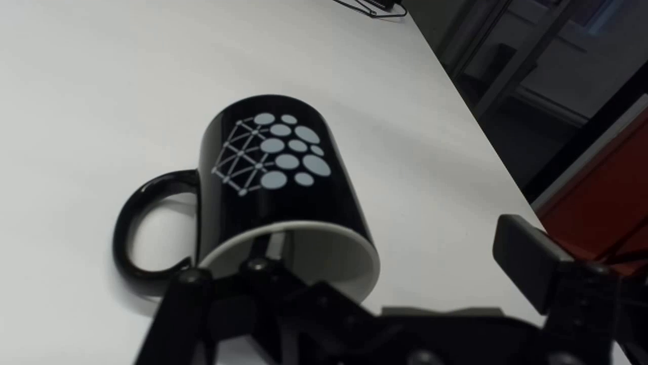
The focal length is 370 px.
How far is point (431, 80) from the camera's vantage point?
0.707m

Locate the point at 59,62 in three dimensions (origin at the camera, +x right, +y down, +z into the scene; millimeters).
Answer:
(-215, -99, 302)

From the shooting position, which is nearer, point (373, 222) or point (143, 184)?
point (143, 184)

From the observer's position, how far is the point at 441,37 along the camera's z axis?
3883 millimetres

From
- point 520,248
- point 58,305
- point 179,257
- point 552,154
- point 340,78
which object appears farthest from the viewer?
point 552,154

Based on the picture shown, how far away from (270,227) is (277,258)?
0.049ft

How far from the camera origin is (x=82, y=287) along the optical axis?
0.569ft

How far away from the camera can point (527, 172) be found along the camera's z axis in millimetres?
2617

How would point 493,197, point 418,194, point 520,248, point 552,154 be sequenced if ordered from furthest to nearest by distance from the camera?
point 552,154 → point 493,197 → point 418,194 → point 520,248

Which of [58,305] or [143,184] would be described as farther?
[143,184]

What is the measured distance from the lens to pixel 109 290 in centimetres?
17.7

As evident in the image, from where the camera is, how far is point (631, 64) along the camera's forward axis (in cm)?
288.1

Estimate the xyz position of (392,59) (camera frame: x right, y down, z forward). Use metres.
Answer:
(0.133, -0.242, 0.723)

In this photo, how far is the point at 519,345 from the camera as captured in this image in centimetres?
8.6

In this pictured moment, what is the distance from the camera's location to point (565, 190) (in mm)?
2175

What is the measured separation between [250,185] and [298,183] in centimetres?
1.9

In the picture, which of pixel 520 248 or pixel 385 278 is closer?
pixel 520 248

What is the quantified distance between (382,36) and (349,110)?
46.6 centimetres

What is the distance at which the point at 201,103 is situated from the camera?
0.338 m

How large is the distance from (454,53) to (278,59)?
371.7 centimetres

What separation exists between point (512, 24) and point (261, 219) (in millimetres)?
3835

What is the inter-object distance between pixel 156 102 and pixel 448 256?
27.2 centimetres

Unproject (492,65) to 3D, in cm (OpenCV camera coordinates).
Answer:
(156.6, -110.3, 345.8)
